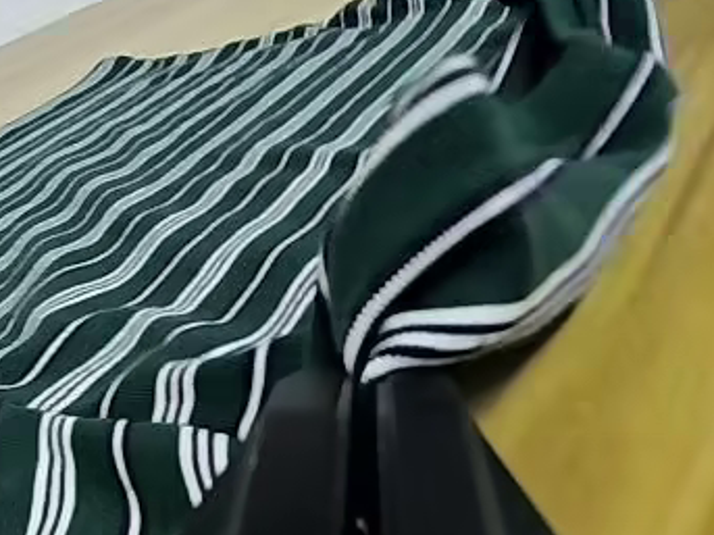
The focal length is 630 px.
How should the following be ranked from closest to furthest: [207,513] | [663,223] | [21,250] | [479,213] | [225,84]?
[207,513]
[479,213]
[663,223]
[21,250]
[225,84]

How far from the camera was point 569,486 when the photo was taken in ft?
0.328

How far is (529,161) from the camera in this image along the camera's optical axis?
10.6 cm

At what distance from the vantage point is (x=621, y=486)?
0.098 meters

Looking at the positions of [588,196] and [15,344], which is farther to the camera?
[15,344]

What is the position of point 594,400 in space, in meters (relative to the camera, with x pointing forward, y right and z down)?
(0.112, 0.043, 0.024)

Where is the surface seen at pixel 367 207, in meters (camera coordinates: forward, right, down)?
(0.101, 0.002, -0.010)

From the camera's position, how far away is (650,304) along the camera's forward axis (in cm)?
12.7

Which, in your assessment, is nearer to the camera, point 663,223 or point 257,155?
point 663,223

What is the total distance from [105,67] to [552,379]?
426 mm

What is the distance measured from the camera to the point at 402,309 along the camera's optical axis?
0.094 meters

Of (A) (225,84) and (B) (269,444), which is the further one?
(A) (225,84)

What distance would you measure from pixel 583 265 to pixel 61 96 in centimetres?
39.0

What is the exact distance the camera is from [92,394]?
140 mm

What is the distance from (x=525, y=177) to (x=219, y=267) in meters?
0.101

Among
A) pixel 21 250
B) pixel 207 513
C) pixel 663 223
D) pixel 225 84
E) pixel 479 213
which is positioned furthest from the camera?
pixel 225 84

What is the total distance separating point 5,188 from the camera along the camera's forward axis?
30.0cm

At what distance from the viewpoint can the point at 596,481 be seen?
3.93 inches

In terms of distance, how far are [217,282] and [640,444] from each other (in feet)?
0.370

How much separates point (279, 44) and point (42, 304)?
212 mm

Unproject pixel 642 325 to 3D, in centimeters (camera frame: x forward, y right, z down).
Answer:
(12.3, 5.6, 1.2)

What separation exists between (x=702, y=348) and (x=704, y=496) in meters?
0.032

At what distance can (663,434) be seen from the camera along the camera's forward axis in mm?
103
